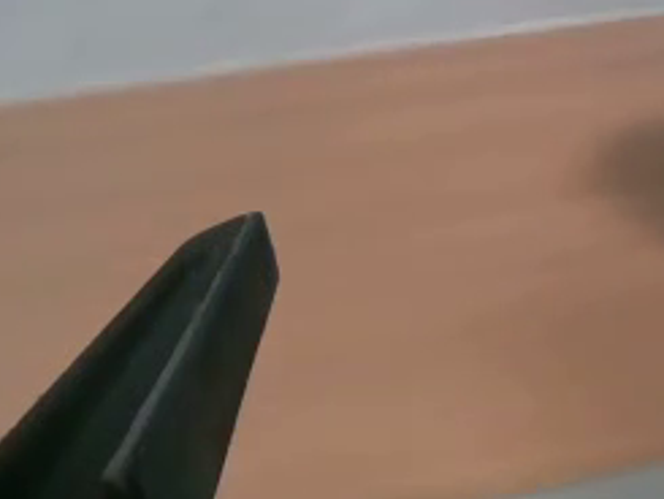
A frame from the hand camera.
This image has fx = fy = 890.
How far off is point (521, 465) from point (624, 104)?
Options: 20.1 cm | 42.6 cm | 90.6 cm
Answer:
42.6 cm
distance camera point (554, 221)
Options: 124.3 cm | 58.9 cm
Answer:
58.9 cm
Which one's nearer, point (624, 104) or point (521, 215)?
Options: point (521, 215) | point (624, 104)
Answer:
point (521, 215)
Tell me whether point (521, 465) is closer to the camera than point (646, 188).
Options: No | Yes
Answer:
Yes
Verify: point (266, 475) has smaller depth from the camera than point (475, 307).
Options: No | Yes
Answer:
Yes
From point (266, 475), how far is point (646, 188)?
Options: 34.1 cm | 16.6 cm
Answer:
34.1 cm
